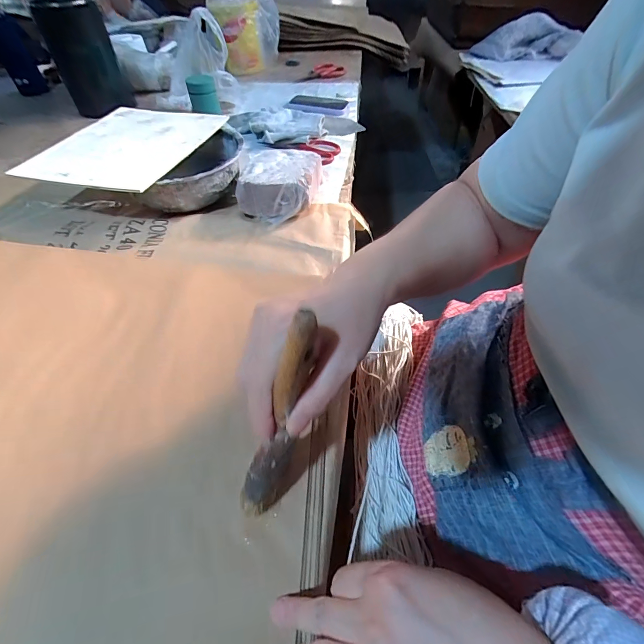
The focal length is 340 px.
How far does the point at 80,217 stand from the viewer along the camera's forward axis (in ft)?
1.920

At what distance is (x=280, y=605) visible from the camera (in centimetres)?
22.6

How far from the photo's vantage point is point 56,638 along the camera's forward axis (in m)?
0.217

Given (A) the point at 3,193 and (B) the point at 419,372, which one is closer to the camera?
(B) the point at 419,372

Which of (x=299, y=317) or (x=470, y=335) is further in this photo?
(x=470, y=335)

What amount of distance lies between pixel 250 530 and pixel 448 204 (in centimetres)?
32.2

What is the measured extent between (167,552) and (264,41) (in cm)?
132.5

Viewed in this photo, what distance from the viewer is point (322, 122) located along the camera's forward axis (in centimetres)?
74.8

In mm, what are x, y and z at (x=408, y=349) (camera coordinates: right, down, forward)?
(116, 37, 455)

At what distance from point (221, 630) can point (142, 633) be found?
51mm

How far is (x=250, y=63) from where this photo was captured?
107.4 cm

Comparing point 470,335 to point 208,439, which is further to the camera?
point 470,335

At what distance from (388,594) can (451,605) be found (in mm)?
32

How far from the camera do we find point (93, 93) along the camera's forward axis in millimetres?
1004

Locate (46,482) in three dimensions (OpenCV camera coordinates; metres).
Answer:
(-0.213, 0.123, 0.264)

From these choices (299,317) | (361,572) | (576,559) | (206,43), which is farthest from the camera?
(206,43)

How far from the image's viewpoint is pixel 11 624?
0.712ft

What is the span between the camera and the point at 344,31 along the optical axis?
1313mm

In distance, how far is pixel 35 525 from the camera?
0.821 ft

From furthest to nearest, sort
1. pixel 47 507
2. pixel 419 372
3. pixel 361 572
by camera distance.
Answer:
pixel 419 372 > pixel 47 507 > pixel 361 572

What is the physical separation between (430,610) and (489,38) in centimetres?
188.7

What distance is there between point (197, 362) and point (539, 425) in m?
0.292

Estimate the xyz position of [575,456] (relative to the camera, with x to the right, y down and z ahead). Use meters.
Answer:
(0.157, 0.083, 0.212)
